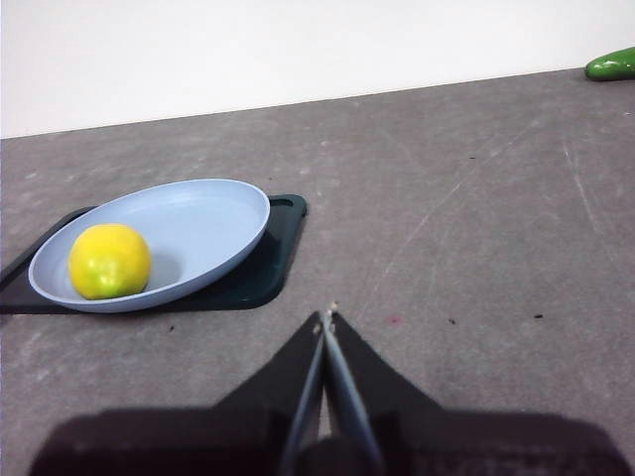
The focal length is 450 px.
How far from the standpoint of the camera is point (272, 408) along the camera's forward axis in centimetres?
7.8

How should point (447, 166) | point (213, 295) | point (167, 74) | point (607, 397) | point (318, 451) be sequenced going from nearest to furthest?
point (318, 451), point (607, 397), point (213, 295), point (447, 166), point (167, 74)

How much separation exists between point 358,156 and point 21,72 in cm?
63.9

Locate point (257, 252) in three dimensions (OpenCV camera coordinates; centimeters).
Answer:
(-5.9, 1.4, 38.5)

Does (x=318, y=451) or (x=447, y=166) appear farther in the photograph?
(x=447, y=166)

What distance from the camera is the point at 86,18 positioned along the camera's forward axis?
2.341 ft

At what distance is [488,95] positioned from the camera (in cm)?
64.8

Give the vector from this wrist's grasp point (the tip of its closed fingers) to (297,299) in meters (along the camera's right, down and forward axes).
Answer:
(-0.021, 0.021, 0.199)

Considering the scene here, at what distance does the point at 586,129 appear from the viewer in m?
0.502

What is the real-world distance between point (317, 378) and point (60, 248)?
14.66 inches

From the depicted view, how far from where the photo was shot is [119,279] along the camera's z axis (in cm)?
31.4

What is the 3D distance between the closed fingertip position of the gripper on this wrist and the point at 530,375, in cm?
16.9

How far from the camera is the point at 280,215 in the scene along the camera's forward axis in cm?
43.5

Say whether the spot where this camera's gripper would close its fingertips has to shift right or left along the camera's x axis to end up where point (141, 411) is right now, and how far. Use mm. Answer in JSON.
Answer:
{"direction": "left", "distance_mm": 24}

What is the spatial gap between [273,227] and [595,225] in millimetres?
268

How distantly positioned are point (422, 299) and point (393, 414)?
0.849 ft

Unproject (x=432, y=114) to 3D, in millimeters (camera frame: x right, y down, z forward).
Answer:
(147, -169, 620)

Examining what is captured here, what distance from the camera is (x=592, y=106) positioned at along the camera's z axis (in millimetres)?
553

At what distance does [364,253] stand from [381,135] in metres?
0.262

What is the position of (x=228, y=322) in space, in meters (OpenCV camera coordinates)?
(-0.070, 0.062, 0.323)

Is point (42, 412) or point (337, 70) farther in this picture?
point (337, 70)

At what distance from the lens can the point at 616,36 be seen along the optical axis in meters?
0.665

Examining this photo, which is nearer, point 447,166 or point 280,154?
point 447,166

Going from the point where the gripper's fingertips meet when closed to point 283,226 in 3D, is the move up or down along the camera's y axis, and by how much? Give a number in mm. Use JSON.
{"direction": "up", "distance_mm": 35}

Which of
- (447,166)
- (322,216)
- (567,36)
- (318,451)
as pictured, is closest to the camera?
(318,451)

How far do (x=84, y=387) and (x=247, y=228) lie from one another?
172mm

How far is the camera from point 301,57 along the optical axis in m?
0.723
